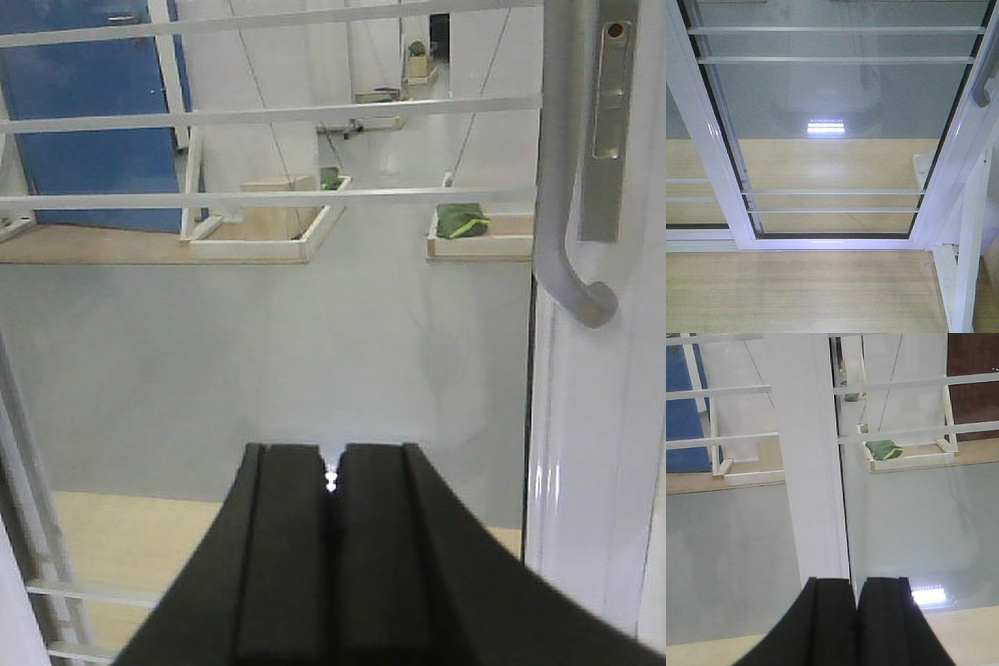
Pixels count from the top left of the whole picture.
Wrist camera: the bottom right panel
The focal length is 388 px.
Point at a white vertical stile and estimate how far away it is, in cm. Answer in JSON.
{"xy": [809, 468], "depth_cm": 53.6}
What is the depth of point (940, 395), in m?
0.534
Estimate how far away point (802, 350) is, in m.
0.471
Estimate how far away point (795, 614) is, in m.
0.096
